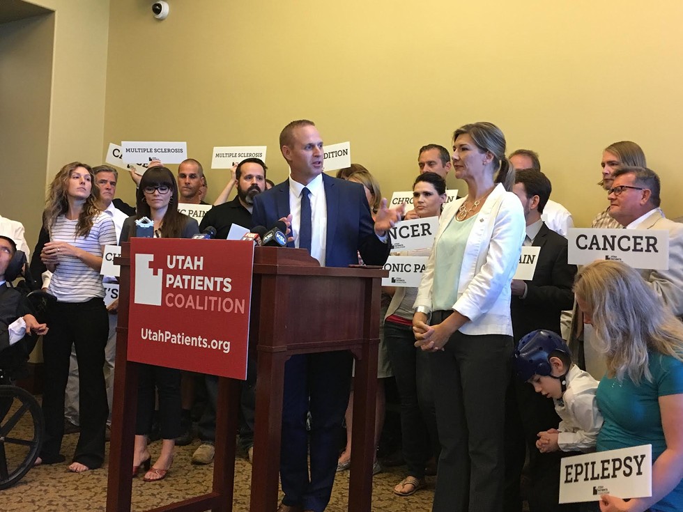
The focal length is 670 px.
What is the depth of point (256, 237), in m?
1.994
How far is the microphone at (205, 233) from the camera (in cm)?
207.5
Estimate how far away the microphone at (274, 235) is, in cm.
192.1
